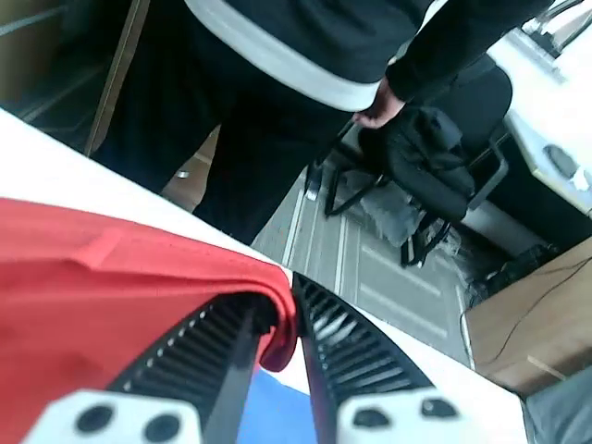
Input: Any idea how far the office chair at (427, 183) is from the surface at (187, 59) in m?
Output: 1.36
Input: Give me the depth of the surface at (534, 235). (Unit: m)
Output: 2.31
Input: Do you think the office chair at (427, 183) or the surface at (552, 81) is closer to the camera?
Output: office chair at (427, 183)
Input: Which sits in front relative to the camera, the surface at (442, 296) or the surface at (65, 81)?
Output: surface at (65, 81)
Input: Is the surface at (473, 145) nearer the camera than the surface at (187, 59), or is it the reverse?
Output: surface at (187, 59)
